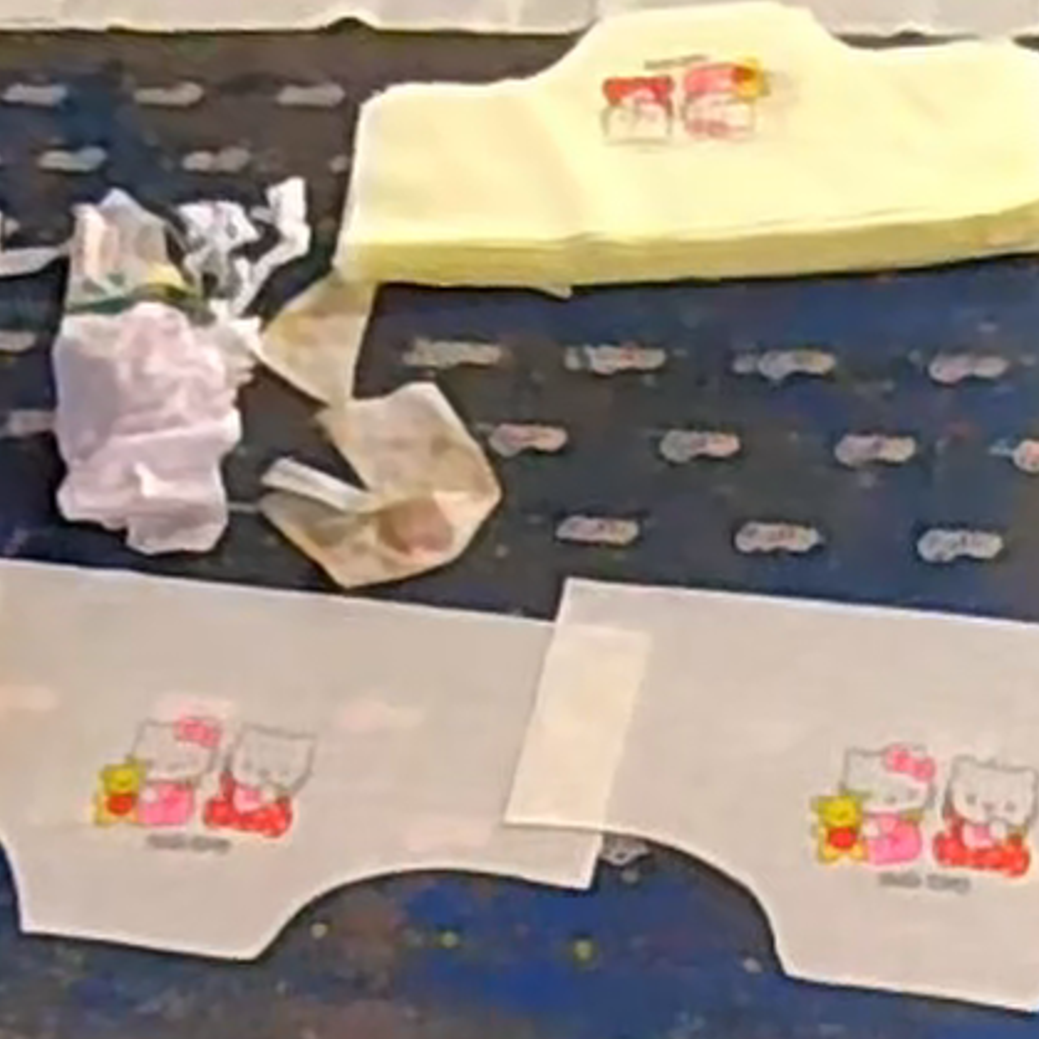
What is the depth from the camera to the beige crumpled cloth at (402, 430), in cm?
85.1
